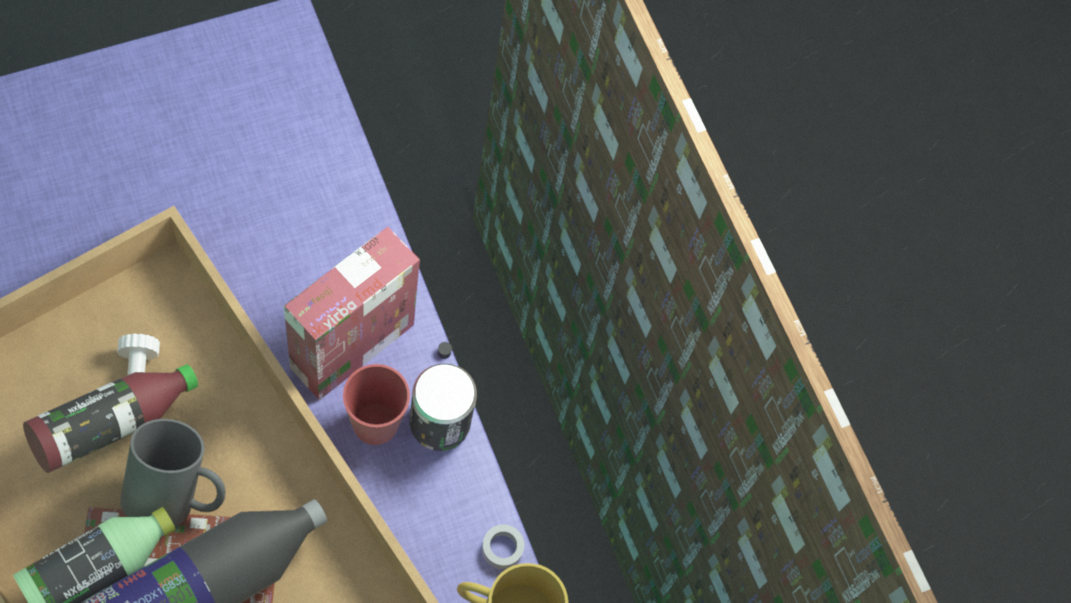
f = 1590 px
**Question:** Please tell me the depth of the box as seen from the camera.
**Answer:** 1.76 metres.

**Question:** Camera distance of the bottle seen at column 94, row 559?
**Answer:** 1.71 metres.

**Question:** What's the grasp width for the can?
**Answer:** 0.07 metres.

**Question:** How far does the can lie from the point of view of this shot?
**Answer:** 1.81 metres.

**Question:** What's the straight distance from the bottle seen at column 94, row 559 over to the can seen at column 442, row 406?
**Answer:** 0.41 metres.

